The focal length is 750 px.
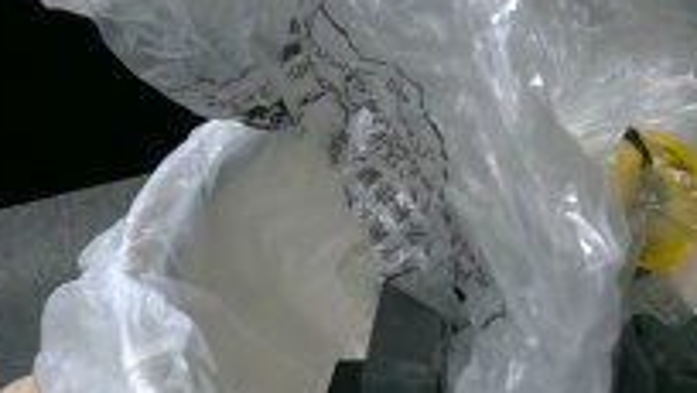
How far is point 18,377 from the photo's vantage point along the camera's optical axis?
4.004 feet

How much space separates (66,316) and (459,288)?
13.3 centimetres

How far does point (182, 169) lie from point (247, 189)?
0.078 ft

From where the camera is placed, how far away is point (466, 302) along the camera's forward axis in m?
0.088

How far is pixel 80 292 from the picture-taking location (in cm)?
18.4

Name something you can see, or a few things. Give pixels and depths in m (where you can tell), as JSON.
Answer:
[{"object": "crumpled clear plastic bag", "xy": [483, 203]}, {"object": "liner", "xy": [193, 305], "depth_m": 0.181}]

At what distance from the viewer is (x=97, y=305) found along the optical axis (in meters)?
0.177

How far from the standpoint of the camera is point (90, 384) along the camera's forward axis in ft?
0.588

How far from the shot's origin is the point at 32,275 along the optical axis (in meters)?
1.367

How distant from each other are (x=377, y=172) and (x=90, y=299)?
0.107m

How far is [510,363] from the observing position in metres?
0.083

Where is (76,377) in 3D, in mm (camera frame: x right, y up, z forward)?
(-65, -44, 188)

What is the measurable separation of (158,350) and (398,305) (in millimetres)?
87

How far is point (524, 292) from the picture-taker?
0.086 meters

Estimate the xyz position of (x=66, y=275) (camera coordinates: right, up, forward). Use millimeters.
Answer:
(-480, -139, 1354)
